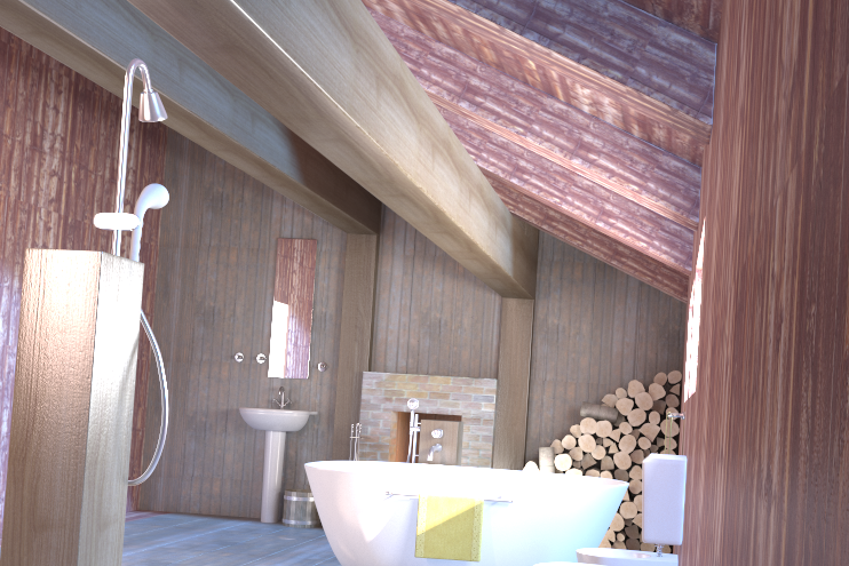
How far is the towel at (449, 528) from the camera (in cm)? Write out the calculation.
Edge pixels: (417, 527), (482, 527)
Physical size ≈ 36.5 cm
Size in the image = 482 − 417 = 65 px
Focal length ≈ 1010 px
Depth = focal length × physical size / size in the image = 1010 × 36.5 / 65 = 567.2 cm
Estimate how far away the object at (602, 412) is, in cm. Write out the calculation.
Edge pixels: (580, 407), (621, 417)
Physical size ≈ 32.8 cm
Size in the image = √((621 − 580)² + (417 − 407)²) = 42 px
Depth = focal length × physical size / size in the image = 1010 × 32.8 / 42 = 788.8 cm
